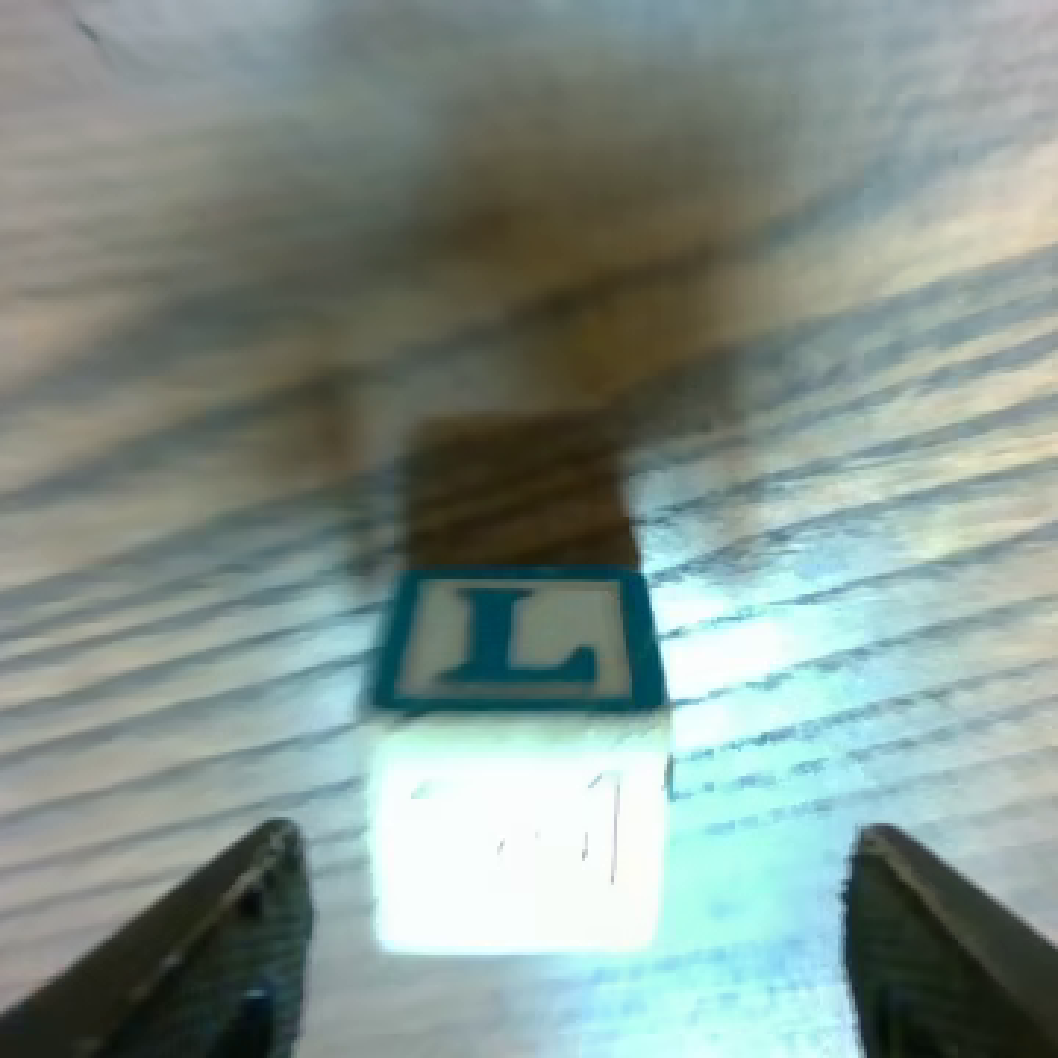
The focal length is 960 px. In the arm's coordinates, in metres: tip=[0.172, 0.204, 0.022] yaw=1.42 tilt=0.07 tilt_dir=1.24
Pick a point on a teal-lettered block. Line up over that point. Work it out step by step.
Teal-lettered block: pixel (512, 636)
Spot straight below the gripper: (570, 867)
Gap right in the picture: about -0.006 m
Gap up in the picture: about 0.018 m
Picture right, in the arm's axes = (cos(yaw), sin(yaw)) = (cos(1.42), sin(1.42)) = (0.150, 0.989)
Picture up, in the arm's axes = (-sin(yaw), cos(yaw)) = (-0.989, 0.150)
Move = gap right * picture right + gap up * picture up = -0.006 * (0.150, 0.989) + 0.018 * (-0.989, 0.150) = (-0.019, -0.003) m
New position = tip + move = (0.172, 0.204) + (-0.019, -0.003) = (0.153, 0.201) m
Distance to move = sqrt((-0.019)^2 + (-0.003)^2) = 0.019 m
Lined up before the move (within 0.02 m)? 0.019 < 0.02, so yes
